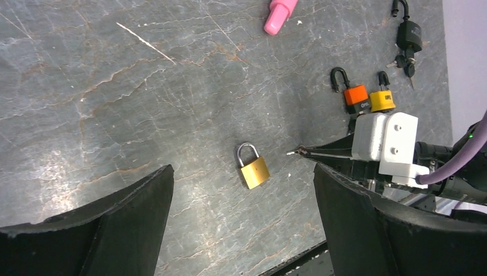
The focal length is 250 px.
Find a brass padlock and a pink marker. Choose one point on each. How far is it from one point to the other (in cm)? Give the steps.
Brass padlock: at (254, 171), depth ≈ 32.3 cm
Pink marker: at (276, 18), depth ≈ 32.9 cm
Offset in the image plane ≈ 20.3 cm
Depth offset = 32.9 - 32.3 = 0.6 cm
Distance = sqrt(offset in the image plane^2 + depth offset^2) = sqrt(20.3^2 + 0.6^2) = 20.3 cm
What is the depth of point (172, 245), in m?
0.283
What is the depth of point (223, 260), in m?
0.315
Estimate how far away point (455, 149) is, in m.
0.237
